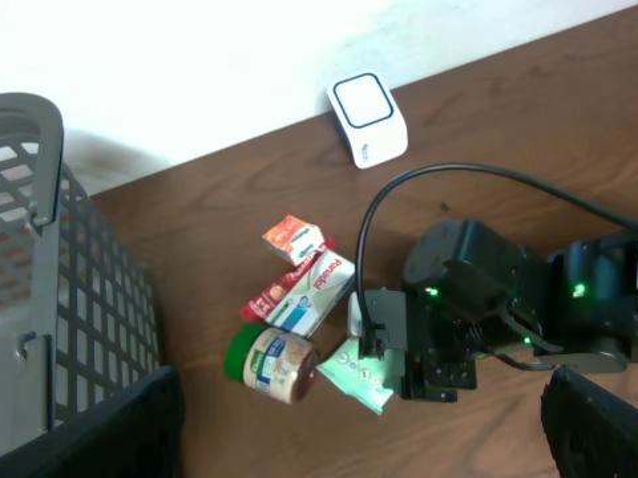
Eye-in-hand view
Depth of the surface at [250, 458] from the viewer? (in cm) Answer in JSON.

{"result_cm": 46.8}

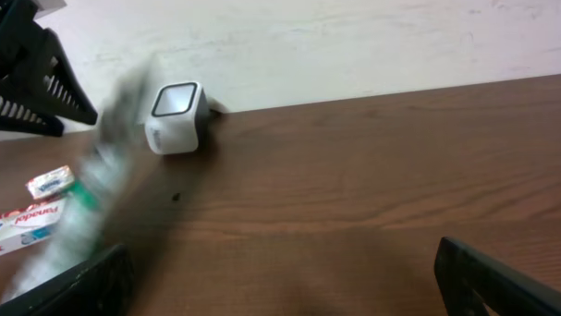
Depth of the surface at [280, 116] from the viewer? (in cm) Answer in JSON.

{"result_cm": 57.5}

